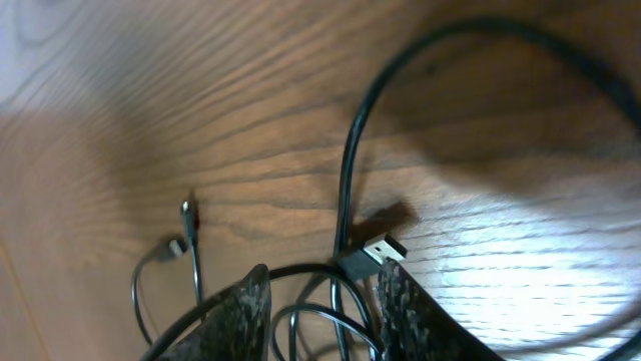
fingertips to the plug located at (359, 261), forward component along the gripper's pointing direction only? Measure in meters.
0.036
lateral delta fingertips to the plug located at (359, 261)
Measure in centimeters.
right by 1.7
